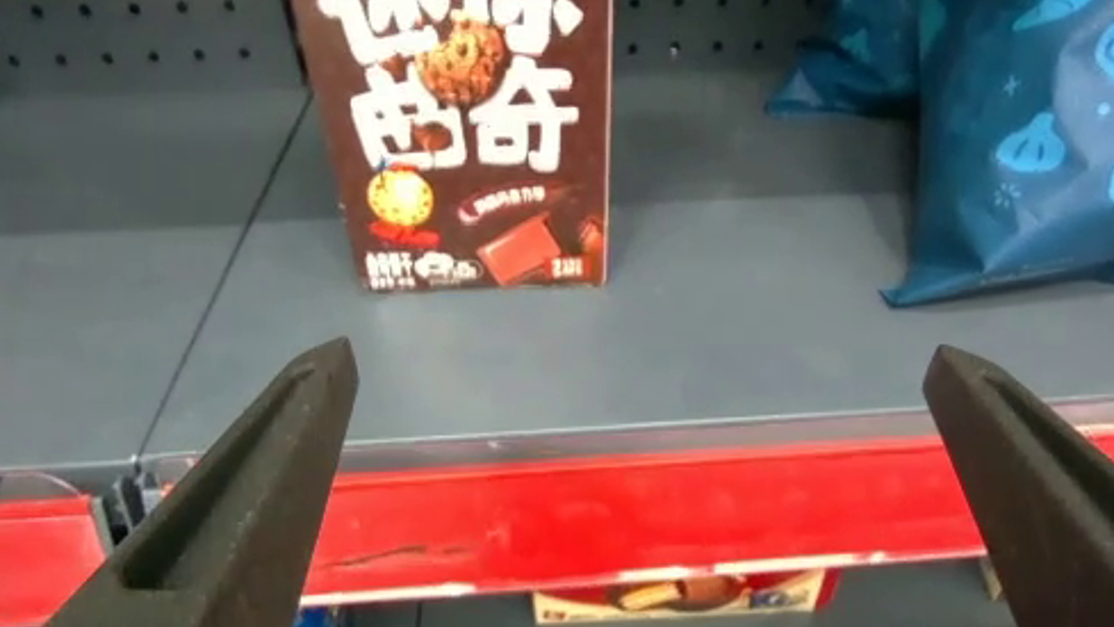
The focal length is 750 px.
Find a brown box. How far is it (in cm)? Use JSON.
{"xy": [465, 128], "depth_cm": 23.1}
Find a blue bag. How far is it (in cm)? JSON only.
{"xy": [1101, 117], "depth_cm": 22.8}
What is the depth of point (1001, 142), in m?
0.243
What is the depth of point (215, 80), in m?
0.415
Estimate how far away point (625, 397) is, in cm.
22.9
